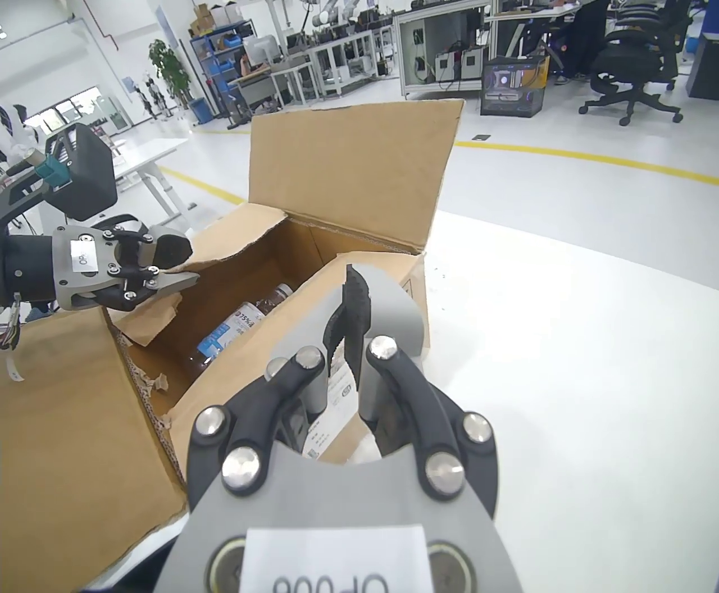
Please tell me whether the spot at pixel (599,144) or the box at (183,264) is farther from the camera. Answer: The spot at pixel (599,144)
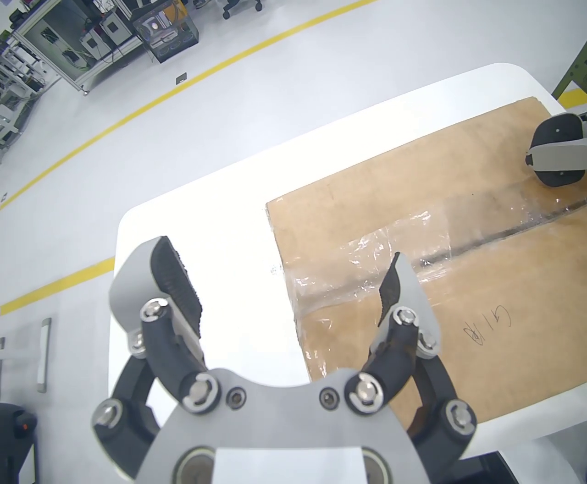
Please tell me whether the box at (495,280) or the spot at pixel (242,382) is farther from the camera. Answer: The box at (495,280)
